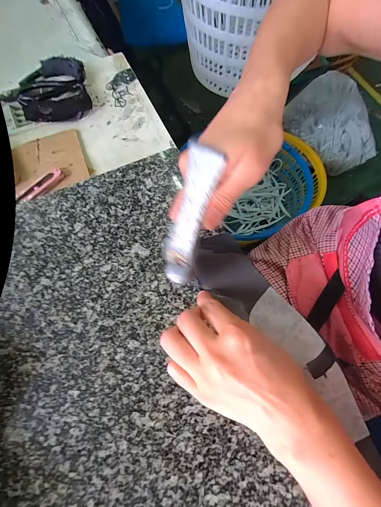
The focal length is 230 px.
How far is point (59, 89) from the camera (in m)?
0.360
